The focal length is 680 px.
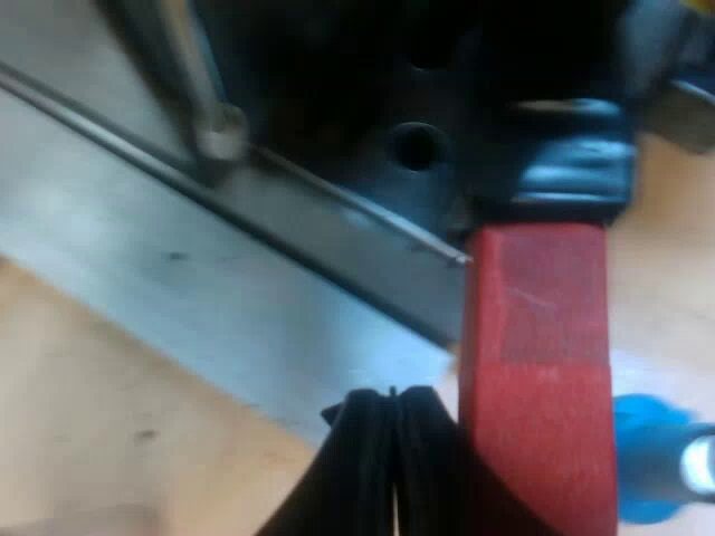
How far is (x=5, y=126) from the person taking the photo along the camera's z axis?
0.859 ft

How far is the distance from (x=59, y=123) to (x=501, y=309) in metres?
0.22

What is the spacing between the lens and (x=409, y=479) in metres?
0.09

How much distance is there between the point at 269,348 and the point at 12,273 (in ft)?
0.39

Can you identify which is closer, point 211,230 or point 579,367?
point 579,367

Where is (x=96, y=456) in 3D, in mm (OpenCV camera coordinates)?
(-109, 69, 276)

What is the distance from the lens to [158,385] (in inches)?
11.11

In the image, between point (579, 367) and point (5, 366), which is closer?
point (579, 367)

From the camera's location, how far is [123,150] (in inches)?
10.10

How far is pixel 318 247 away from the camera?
0.803 feet

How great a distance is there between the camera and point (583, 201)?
0.11 meters

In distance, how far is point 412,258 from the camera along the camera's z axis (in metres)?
0.24

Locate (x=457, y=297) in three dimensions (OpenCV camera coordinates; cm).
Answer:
(3.2, 0.4, 23.9)

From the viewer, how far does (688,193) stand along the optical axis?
29.1 centimetres

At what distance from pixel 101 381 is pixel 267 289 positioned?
0.10 meters

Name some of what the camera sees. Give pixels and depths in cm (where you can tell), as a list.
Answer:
- blue tamper [652, 458]
- wooden table [123, 424]: 27.9 cm
- dark grip [570, 162]: 11.3 cm
- thin metal rod [196, 84]: 19.6 cm

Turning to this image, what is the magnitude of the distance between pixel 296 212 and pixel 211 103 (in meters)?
0.05
